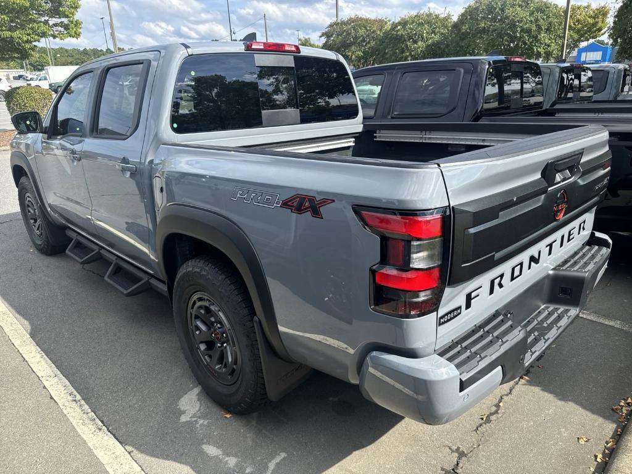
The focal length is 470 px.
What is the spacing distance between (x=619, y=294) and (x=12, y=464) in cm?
464

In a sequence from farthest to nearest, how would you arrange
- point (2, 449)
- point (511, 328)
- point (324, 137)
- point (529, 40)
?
1. point (529, 40)
2. point (324, 137)
3. point (2, 449)
4. point (511, 328)

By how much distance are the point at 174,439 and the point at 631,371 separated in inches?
114

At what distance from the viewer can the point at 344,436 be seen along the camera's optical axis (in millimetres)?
2564

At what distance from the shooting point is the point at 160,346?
348cm

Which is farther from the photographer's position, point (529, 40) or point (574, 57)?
point (574, 57)

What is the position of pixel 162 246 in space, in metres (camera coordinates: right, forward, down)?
(-0.93, 2.83, 0.06)

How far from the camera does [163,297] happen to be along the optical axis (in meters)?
4.30

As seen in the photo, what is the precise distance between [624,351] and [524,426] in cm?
126

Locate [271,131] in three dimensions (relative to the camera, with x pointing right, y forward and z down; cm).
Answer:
(-31, 329, -74)

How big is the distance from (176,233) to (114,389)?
1.13m

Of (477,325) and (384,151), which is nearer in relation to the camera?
(477,325)

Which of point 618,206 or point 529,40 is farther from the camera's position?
point 529,40

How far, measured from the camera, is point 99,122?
11.6 feet

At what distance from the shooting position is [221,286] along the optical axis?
2.40 m

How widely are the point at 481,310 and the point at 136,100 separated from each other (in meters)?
2.48

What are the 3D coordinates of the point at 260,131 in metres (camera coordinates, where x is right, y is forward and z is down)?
(-0.39, 3.24, -0.73)

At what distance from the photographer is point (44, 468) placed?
2.38m

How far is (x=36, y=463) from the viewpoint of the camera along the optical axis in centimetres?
241

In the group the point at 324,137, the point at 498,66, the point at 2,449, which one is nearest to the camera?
the point at 2,449

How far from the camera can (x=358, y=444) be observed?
2.50 m

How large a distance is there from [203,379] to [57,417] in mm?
870

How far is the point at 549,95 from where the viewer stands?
25.4 ft
